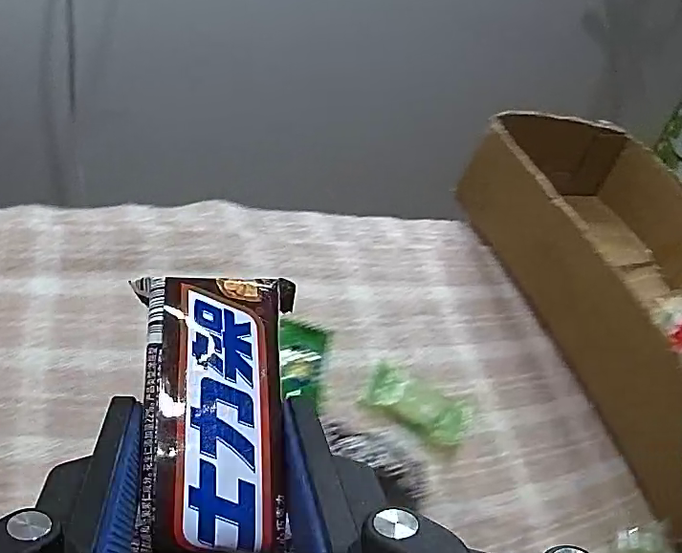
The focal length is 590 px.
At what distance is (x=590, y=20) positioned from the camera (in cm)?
71.9

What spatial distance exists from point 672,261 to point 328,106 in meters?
0.460

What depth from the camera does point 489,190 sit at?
333mm

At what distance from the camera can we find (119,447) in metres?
0.094

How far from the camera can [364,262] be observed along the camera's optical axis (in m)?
0.297

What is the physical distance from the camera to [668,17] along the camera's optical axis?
743mm

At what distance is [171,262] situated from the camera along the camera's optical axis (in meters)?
0.251

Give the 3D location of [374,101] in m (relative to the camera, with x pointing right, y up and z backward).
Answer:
(0.047, 0.218, -0.722)

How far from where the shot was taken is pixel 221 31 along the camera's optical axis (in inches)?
23.66

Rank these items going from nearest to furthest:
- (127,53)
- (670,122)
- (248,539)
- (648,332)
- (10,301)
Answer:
(248,539) < (10,301) < (648,332) < (127,53) < (670,122)

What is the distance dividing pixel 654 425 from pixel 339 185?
0.611 m

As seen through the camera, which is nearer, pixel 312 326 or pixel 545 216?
pixel 312 326

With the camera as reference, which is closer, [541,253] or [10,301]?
[10,301]

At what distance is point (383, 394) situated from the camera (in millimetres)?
238

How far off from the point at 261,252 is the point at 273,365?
0.161 m

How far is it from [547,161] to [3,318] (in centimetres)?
34.6

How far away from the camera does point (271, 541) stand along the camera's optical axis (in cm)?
9.9

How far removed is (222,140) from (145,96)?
11.2 centimetres

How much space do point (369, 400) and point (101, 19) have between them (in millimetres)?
521

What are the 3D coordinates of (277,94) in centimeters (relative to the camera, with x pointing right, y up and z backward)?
(-7.0, 21.7, -67.7)

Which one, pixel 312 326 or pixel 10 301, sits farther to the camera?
pixel 312 326

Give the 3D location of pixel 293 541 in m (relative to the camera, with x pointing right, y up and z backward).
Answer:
(-0.007, -0.047, -0.097)

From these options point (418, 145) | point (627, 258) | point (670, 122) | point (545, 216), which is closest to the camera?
point (545, 216)
